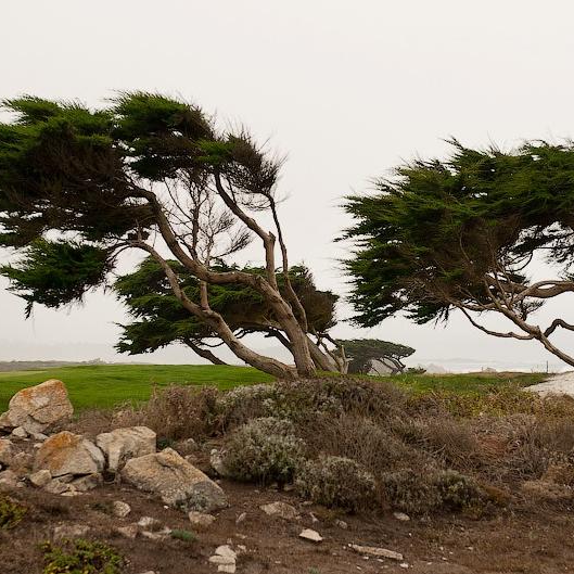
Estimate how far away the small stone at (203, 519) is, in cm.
609.2
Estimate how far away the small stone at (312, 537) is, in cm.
610.5
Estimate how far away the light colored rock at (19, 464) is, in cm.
717.4
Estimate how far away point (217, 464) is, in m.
7.930
